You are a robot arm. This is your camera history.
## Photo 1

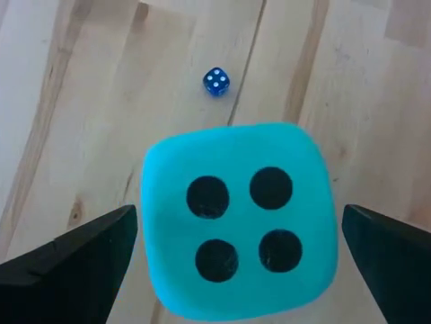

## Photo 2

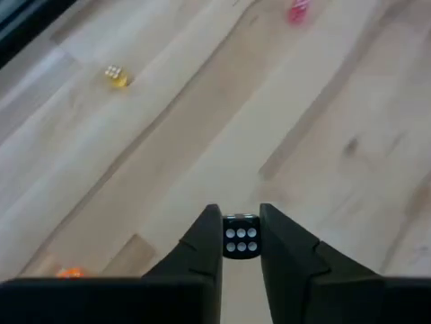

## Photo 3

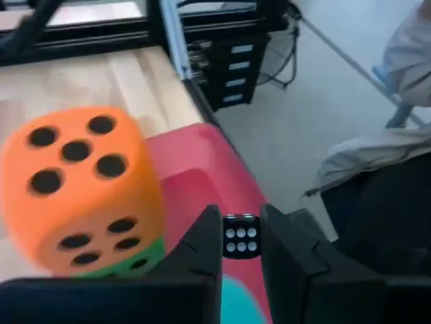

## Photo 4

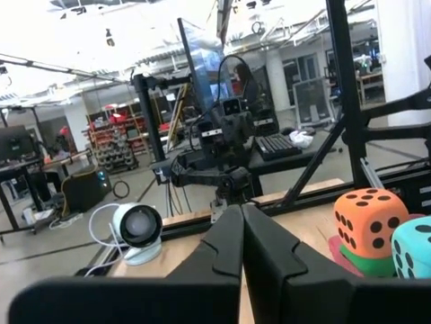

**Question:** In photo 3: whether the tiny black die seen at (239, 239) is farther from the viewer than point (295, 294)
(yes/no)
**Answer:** Yes.

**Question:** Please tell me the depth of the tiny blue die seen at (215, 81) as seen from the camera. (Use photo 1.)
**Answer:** 188 mm.

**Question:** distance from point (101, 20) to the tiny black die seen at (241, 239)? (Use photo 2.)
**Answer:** 253 mm.

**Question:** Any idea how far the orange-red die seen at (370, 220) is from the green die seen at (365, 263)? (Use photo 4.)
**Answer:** 74 mm.

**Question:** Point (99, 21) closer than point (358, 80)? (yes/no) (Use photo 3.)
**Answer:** Yes.

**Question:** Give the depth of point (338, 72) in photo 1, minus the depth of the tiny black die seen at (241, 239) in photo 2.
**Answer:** 101 mm.

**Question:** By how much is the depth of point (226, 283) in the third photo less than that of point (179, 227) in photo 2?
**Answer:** 90 mm.

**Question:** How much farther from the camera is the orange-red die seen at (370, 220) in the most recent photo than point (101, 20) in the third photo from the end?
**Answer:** 140 mm.

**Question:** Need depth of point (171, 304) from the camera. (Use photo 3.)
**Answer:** 35 mm.

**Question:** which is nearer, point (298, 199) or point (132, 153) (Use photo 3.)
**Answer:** Point (132, 153).

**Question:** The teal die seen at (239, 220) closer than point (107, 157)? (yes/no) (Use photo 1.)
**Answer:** Yes.

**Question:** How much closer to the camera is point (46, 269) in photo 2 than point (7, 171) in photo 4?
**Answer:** 3706 mm.

